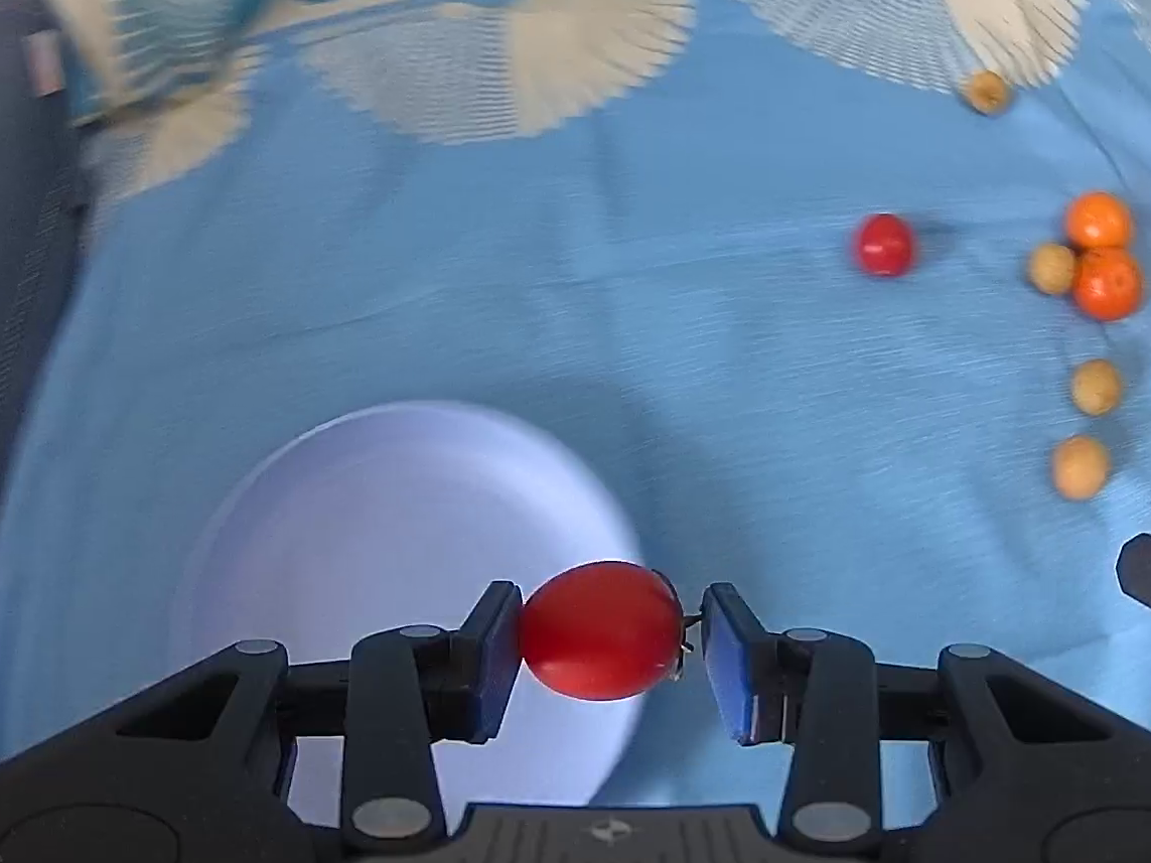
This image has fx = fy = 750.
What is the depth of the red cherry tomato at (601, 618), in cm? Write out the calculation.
Actual span ≈ 2.7 cm
Endpoints: (601, 561), (601, 701)
Span in the image = 701 - 561 = 140 px
Distance from the camera = focal length * actual span / span in the image = 750 * 2.7 / 140 = 14.5 cm
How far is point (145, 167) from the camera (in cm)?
42.0
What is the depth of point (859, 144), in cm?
38.4
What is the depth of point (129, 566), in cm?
30.9
